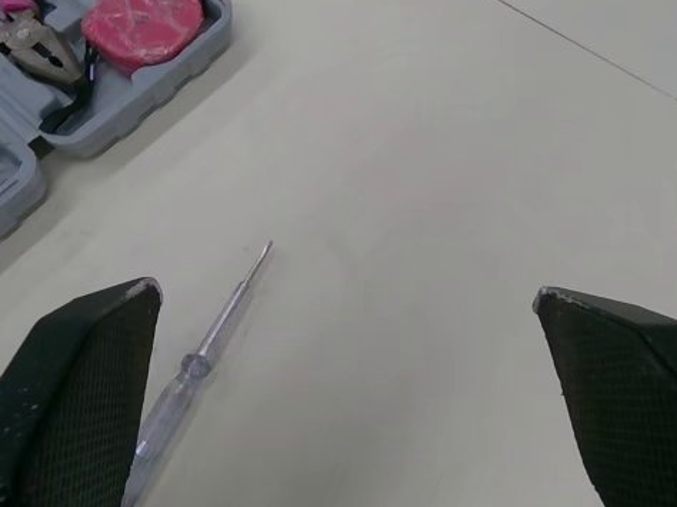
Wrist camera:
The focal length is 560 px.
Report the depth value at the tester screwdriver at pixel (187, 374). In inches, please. about 9.1 inches
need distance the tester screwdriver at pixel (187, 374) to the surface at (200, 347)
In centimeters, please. about 1.3 centimeters
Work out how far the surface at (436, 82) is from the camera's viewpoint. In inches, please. about 11.7 inches
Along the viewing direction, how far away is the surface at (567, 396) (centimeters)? about 9.4 centimeters
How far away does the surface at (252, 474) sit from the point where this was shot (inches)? about 8.6 inches
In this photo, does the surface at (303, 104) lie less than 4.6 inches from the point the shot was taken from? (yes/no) no
